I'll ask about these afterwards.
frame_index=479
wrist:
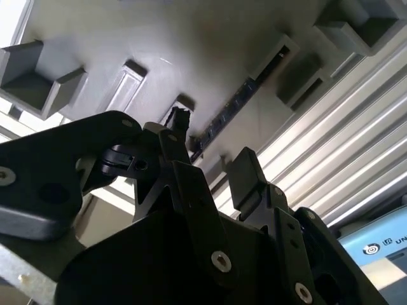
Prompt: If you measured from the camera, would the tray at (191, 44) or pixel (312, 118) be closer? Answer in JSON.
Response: {"value": "tray at (191, 44)"}

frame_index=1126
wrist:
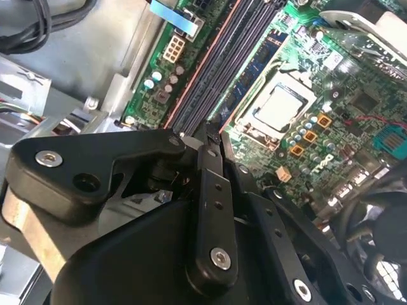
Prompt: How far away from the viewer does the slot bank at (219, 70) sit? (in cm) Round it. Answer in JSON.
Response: {"value_cm": 21}

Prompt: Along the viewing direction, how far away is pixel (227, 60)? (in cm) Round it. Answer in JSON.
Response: {"value_cm": 20}

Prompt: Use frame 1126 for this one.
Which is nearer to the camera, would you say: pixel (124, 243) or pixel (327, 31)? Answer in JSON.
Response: {"value": "pixel (124, 243)"}

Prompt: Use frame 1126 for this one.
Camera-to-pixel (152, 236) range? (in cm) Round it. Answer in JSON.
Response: {"value_cm": 7}

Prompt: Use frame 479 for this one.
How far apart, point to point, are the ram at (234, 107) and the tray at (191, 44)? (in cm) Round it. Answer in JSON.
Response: {"value_cm": 6}

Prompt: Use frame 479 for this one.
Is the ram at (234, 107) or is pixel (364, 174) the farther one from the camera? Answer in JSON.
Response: {"value": "pixel (364, 174)"}

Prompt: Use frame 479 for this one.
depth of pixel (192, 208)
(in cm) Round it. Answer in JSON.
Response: {"value_cm": 8}

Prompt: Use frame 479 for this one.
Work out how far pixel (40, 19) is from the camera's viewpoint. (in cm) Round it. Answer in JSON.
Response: {"value_cm": 18}

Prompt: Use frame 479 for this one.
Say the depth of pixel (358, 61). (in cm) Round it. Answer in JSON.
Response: {"value_cm": 20}

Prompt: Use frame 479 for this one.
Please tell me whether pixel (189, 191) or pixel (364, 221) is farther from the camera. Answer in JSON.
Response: {"value": "pixel (364, 221)"}

